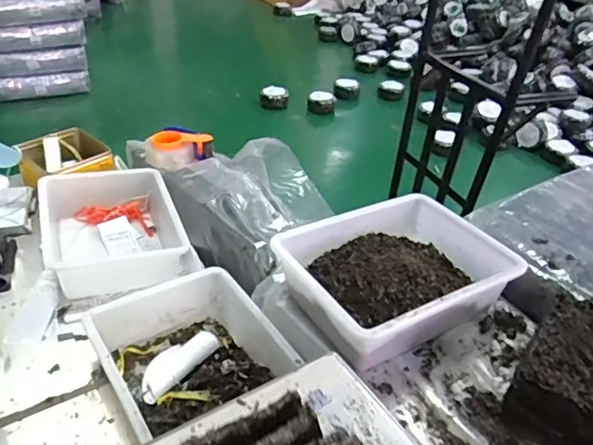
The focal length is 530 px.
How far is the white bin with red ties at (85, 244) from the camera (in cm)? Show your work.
Edges: (43, 264), (202, 264)
Actual size ≈ 36.8 cm
Size in the image = 202 - 43 = 159 px
Distance from the camera = focal length × actual size / size in the image = 530 × 36.8 / 159 = 122.7 cm
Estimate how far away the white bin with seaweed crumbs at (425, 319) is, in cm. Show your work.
Edges: (310, 319), (492, 236)
Actual size ≈ 35.1 cm
Size in the image = √((492 - 310)² + (319 - 236)²) = 200 px
Distance from the camera = focal length × actual size / size in the image = 530 × 35.1 / 200 = 93.0 cm
